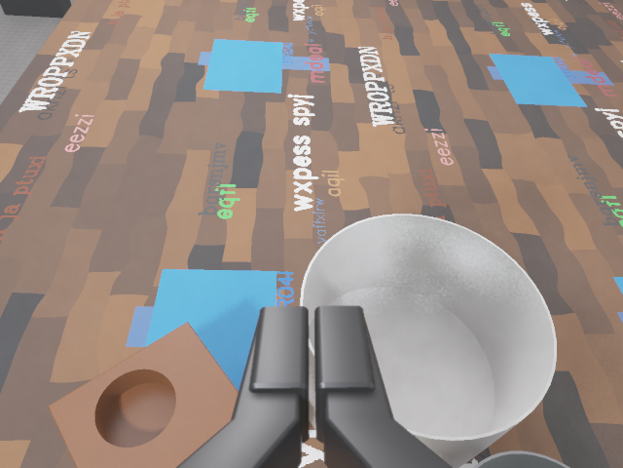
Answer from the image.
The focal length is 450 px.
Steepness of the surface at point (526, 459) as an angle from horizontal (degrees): 87°
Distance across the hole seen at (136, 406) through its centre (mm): 33 mm
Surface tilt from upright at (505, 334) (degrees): 1°
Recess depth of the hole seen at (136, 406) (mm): 16 mm
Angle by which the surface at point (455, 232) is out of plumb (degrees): 0°
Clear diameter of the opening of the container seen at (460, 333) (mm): 127 mm
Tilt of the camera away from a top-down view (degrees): 41°
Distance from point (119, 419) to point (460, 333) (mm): 215 mm
